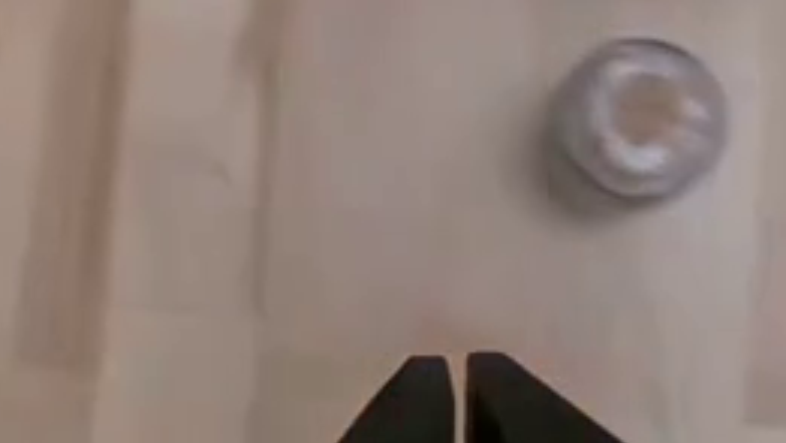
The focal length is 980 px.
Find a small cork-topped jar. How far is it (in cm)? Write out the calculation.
Location: (639, 119)
Edges: (579, 171), (705, 68)
Size in pixels = sqrt((705 - 579)**2 + (171 - 68)**2) = 163 px
Physical size ~ 3.7 cm
Depth = focal length * physical size / size in pixels = 980 * 3.7 / 163 = 22.2 cm
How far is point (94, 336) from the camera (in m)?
0.29
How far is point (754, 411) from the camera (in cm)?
27.1
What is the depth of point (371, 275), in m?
0.28
